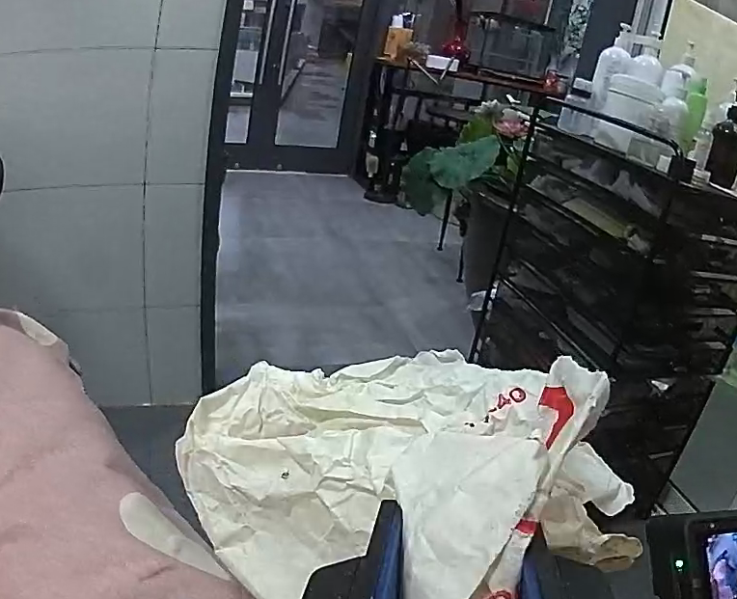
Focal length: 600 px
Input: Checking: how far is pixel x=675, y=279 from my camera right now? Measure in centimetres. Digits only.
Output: 94.4
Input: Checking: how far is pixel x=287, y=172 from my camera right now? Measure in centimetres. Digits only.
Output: 449.4
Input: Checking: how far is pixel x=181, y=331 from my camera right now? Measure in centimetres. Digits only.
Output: 140.5
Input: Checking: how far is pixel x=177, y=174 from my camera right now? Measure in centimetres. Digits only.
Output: 124.1
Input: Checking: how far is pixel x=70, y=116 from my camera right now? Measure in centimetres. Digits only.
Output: 110.8
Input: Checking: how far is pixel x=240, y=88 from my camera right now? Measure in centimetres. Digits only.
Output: 413.8
